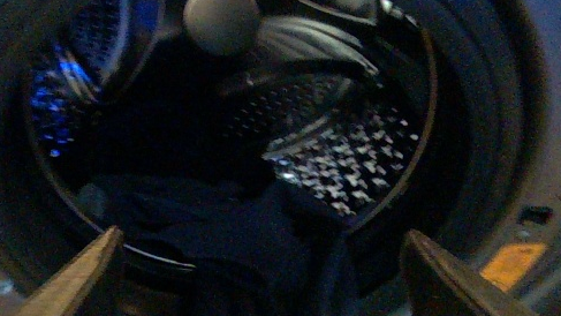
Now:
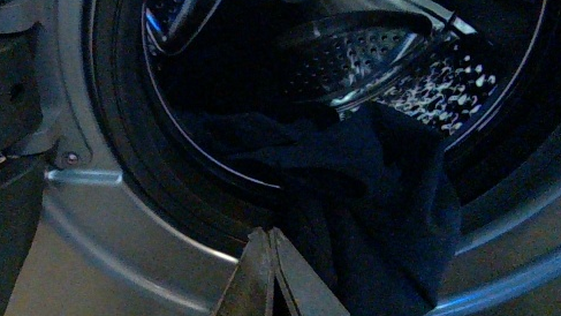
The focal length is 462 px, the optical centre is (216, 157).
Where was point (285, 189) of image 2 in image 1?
[196, 269]
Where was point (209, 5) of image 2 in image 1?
[139, 57]
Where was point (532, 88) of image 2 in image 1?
[424, 178]
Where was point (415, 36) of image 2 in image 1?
[350, 81]
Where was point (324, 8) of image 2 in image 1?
[255, 58]
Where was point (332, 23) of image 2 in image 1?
[264, 73]
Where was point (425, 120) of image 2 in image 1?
[357, 173]
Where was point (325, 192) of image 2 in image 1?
[229, 279]
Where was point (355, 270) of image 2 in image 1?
out of view
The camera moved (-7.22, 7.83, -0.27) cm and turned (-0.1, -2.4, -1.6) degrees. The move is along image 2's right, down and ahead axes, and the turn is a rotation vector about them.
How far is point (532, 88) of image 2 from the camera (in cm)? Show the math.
In image 1: (424, 178)
Lens distortion: small
With the camera's turn undone = (424, 178) rotated by (0.1, 2.4, 1.6) degrees = (447, 184)
Shift in y = 184 - 88 = 96 px
Pixels from centre = 184 - 157 = 27 px
Depth = (focal length × move down - pixels from centre × move ahead) / shift = (462 × 7.83 - 27 × (-0.27)) / 96 = (3617.46 - (-7.29)) / 96 = 3624.75 / 96 = 37.8 cm
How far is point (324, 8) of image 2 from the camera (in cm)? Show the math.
In image 1: (255, 58)
Lens distortion: small
With the camera's turn undone = (255, 58) rotated by (0.1, 2.4, 1.6) degrees = (277, 58)
Shift in y = 58 - 8 = 50 px
Pixels from centre = 58 - 157 = -99 px
Depth = (focal length × move down - pixels from centre × move ahead) / shift = (462 × 7.83 - (-99) × (-0.27)) / 50 = (3617.46 - 26.73) / 50 = 3590.73 / 50 = 71.8 cm
